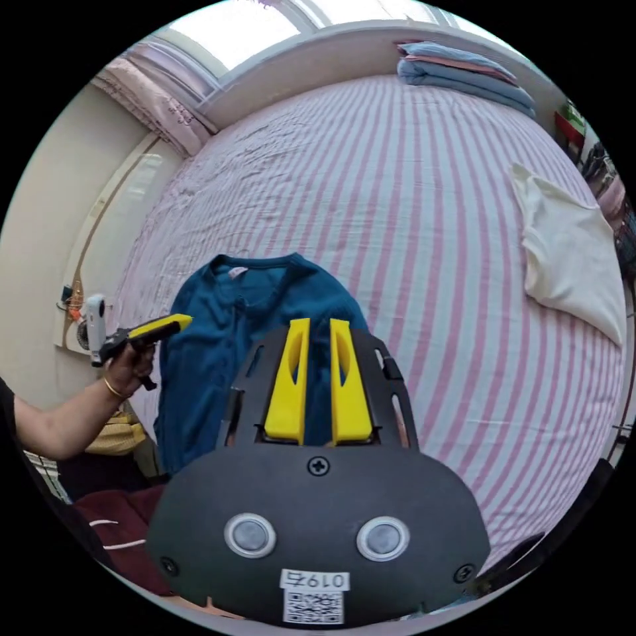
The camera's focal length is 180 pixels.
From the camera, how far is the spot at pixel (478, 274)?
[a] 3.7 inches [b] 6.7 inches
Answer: b
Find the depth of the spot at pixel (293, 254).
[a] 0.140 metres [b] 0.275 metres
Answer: b
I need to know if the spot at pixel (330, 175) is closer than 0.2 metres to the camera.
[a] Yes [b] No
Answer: b
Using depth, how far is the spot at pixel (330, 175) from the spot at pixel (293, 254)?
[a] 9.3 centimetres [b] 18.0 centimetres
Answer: b
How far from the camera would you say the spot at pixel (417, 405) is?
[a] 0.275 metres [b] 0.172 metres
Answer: b
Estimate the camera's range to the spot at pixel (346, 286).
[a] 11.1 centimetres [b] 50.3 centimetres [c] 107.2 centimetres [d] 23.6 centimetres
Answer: d
